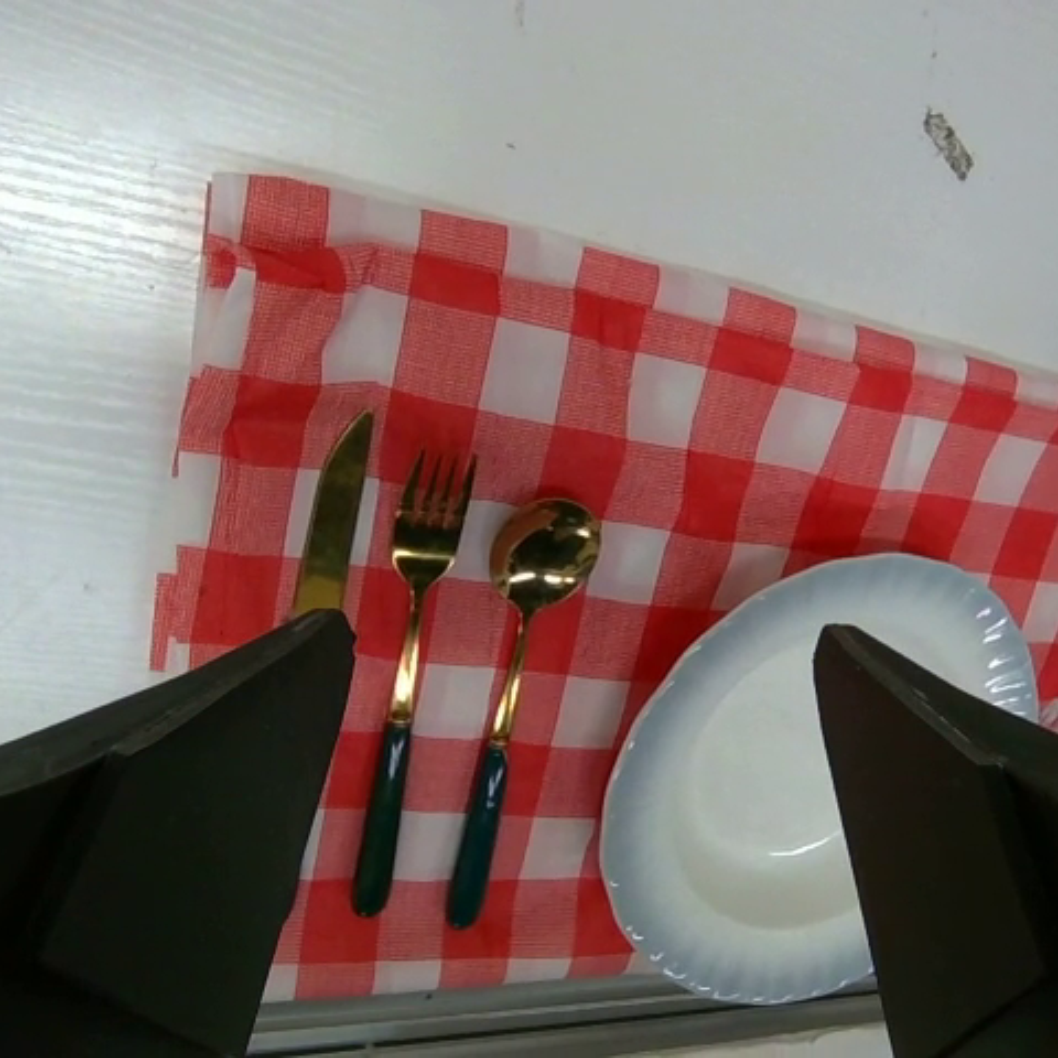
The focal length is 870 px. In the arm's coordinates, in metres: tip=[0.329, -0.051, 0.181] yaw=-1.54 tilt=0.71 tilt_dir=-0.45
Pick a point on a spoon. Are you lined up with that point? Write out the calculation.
Spoon: at (547, 545)
Where the gripper would land if it went straight down: (425, 468)
Offset right in the image ≈ 0.037 m
Offset up in the image ≈ -0.027 m
Image right, in the arm's axes = (cos(yaw), sin(yaw)) = (cos(-1.54), sin(-1.54)) = (0.031, -1.000)
Image up, in the arm's axes = (-sin(yaw), cos(yaw)) = (1.000, 0.031)
Move = offset right × image right + offset up × image up = 0.037 × (0.031, -1.000) + (-0.027) × (1.000, 0.031) = (-0.026, -0.038) m
New position = tip + move = (0.329, -0.051) + (-0.026, -0.038) = (0.303, -0.089) m
Distance to move = √((-0.026)² + (-0.038)²) = 0.046 m
Lined up (within 0.02 m)? 0.046 ≥ 0.02, so no
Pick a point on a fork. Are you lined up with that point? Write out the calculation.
Fork: at (428, 523)
Where the gripper would land if it went straight down: (425, 468)
Offset right in the image ≈ -0.001 m
Offset up in the image ≈ -0.020 m
Image right, in the arm's axes = (cos(yaw), sin(yaw)) = (cos(-1.54), sin(-1.54)) = (0.031, -1.000)
Image up, in the arm's axes = (-sin(yaw), cos(yaw)) = (1.000, 0.031)
Move = offset right × image right + offset up × image up = -0.001 × (0.031, -1.000) + (-0.020) × (1.000, 0.031) = (-0.020, 0.000) m
New position = tip + move = (0.329, -0.051) + (-0.020, 0.000) = (0.309, -0.051) m
Distance to move = √((-0.020)² + 0.000²) = 0.02000 m
Lined up (within 0.02 m)? 0.02000 ≥ 0.02, so no
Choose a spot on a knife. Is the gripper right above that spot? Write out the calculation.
Knife: at (344, 468)
Where the gripper would land if it went straight down: (425, 468)
Offset right in the image ≈ -0.026 m
Offset up in the image ≈ 0.001 m
Image right, in the arm's axes = (cos(yaw), sin(yaw)) = (cos(-1.54), sin(-1.54)) = (0.031, -1.000)
Image up, in the arm's axes = (-sin(yaw), cos(yaw)) = (1.000, 0.031)
Move = offset right × image right + offset up × image up = -0.026 × (0.031, -1.000) + 0.001 × (1.000, 0.031) = (0.000, 0.026) m
New position = tip + move = (0.329, -0.051) + (0.000, 0.026) = (0.329, -0.025) m
Distance to move = √(0.000² + 0.026²) = 0.026 m
Lined up (within 0.02 m)? 0.026 ≥ 0.02, so no
